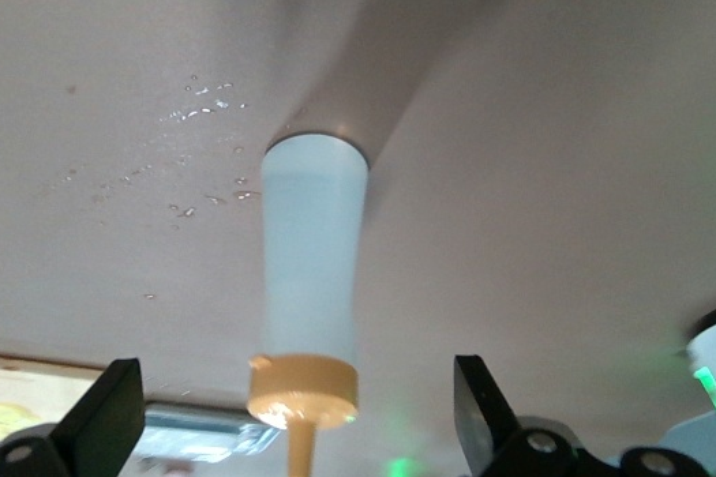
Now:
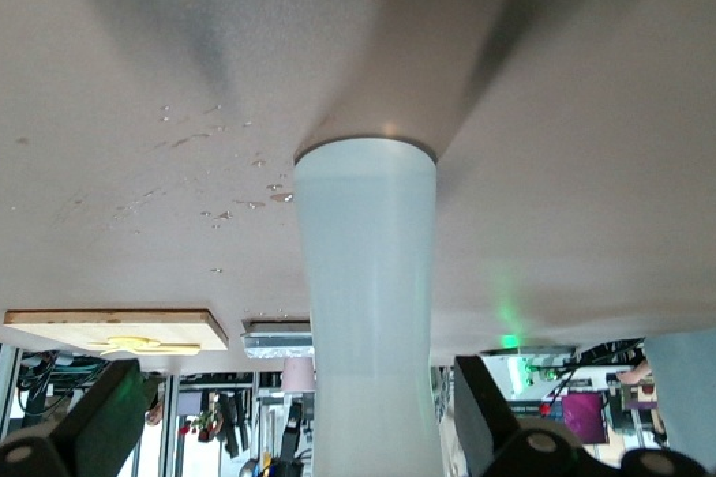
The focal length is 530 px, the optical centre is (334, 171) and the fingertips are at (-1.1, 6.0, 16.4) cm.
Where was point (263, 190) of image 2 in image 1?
[231, 183]
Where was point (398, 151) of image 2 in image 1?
[345, 152]
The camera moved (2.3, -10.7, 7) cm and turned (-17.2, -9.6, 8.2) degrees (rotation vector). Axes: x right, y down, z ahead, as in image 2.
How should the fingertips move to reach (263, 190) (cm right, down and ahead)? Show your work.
Same point in image 1: (231, 183)
Lens distortion: small
With the camera's turn undone = (231, 183) rotated by (17.2, 9.6, -8.2) degrees = (311, 30)
Parallax in y = 30 - 190 = -160 px
Pixels from centre = 30 - 171 = -141 px
Depth = (focal length · move down - pixels from centre · move ahead) / parallax = (530 · (-10.7) - (-141) · 7) / (-160) = (-5671 - (-987)) / (-160) = -4684 / (-160) = 29.3 cm
Right of the camera = (x - centre x) · depth / focal length = (263 - 334) · 29.3 / 530 = -3.9 cm
Down from the camera = (y - centre y) · depth / focal length = (190 - 171) · 29.3 / 530 = 1.1 cm
From the fingertips = (right, down, depth) - fingertips = (-3.9, 1.1, 29.3) - (-1.1, 6.0, 16.4) = (-2.8, -4.9, 12.9) cm
Between the fingers? no
